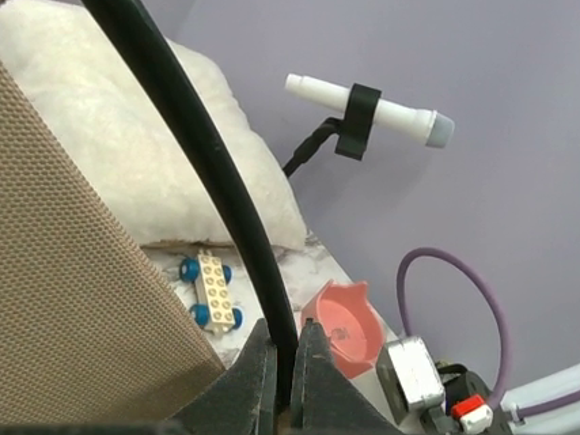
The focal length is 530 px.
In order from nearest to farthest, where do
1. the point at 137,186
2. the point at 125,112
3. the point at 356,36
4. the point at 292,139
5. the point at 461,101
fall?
the point at 137,186 < the point at 125,112 < the point at 461,101 < the point at 356,36 < the point at 292,139

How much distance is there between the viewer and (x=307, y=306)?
0.755 m

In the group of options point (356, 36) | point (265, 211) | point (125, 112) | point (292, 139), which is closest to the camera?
point (125, 112)

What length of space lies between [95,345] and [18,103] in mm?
53

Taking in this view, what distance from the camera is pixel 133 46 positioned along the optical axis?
0.269 ft

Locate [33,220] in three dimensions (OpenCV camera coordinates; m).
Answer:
(-0.049, 0.001, 0.103)

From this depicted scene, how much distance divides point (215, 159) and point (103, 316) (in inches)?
1.87

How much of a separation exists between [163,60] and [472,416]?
1.077 ft

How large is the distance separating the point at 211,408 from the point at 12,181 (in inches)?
2.16

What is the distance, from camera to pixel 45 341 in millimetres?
114

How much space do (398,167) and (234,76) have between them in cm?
33.7

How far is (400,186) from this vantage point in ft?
2.767

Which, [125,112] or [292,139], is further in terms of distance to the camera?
[292,139]

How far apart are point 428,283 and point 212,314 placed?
398 millimetres

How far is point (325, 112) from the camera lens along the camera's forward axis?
0.881 metres

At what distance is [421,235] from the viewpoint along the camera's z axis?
84.5 cm

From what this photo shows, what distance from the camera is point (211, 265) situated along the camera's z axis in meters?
0.665

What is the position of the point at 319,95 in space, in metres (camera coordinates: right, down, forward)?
(0.041, -0.162, 0.729)

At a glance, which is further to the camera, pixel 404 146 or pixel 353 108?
pixel 404 146

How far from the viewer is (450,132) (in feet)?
2.334

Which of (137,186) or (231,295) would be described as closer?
(137,186)

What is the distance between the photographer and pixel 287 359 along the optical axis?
0.115 metres

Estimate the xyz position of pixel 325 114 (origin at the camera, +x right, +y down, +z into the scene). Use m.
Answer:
(0.058, -0.166, 0.883)
